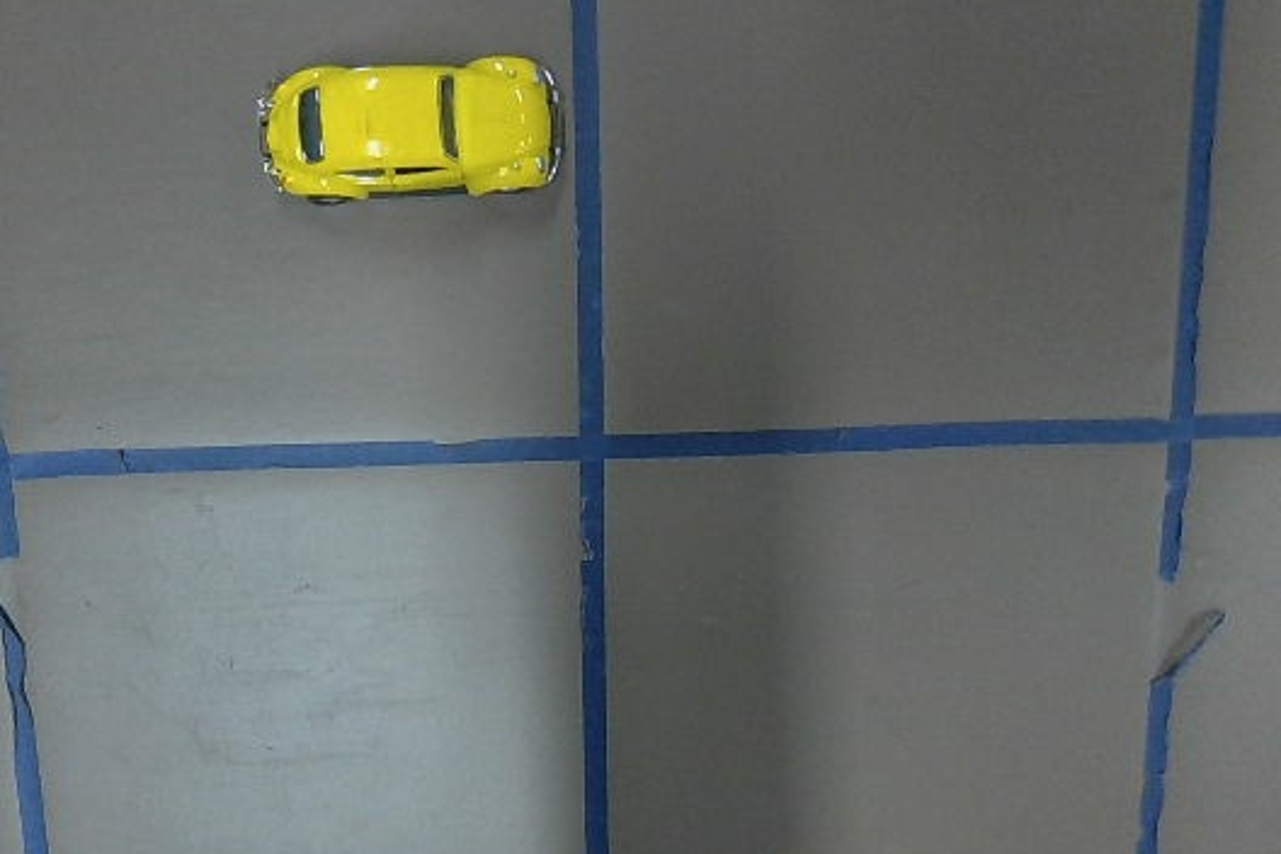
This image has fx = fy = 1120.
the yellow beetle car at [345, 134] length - 0.113 m
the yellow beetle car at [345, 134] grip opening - 0.044 m
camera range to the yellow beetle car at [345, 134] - 0.409 m
